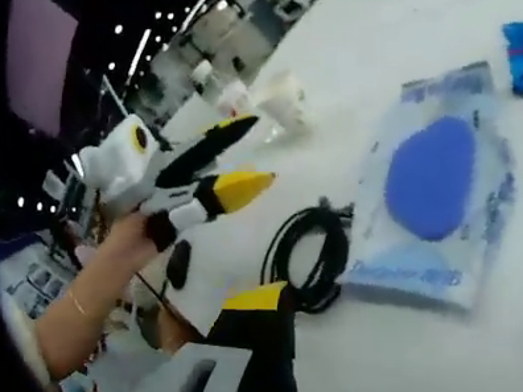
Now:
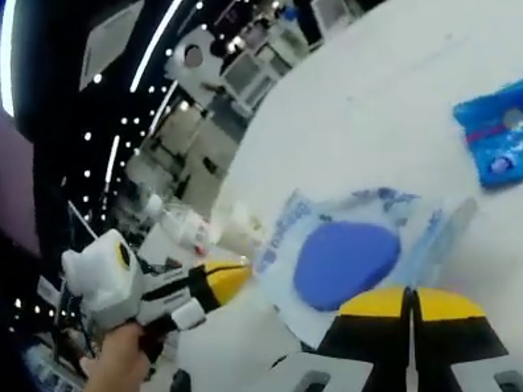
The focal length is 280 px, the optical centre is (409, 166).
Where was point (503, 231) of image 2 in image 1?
[522, 126]
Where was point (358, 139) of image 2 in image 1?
[410, 41]
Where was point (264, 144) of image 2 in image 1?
[312, 38]
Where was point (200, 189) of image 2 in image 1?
hidden
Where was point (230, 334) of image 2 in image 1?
hidden
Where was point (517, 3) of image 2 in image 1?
out of view
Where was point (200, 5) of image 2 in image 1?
out of view
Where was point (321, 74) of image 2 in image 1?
out of view
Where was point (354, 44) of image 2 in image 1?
out of view
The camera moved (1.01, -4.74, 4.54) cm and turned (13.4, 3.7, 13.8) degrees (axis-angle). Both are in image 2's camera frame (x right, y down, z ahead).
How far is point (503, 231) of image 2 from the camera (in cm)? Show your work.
Match in image 1: (522, 126)
Lens distortion: too large to triangulate
Depth by eye ≈ 18.7 cm
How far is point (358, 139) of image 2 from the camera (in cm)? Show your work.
Match in image 1: (410, 41)
Lens distortion: too large to triangulate
Depth by eye ≈ 37.1 cm
